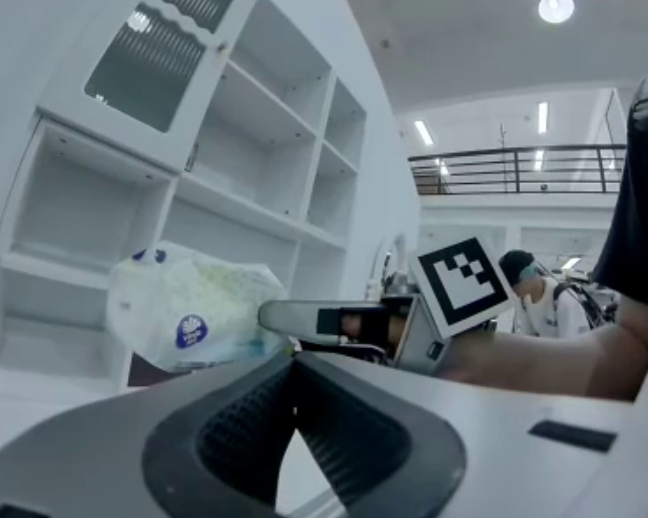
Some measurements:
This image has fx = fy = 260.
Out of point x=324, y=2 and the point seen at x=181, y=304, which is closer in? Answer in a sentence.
The nearer one is the point seen at x=181, y=304.
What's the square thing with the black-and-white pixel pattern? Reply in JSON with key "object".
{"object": "fiducial marker"}
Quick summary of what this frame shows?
A wrist-level view past dark gripper fingers shows a plastic package near white shelving, with a person's arm at the right and someone else in the background.
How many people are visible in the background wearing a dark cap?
Just one
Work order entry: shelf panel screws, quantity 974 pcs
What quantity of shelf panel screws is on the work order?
974 pcs
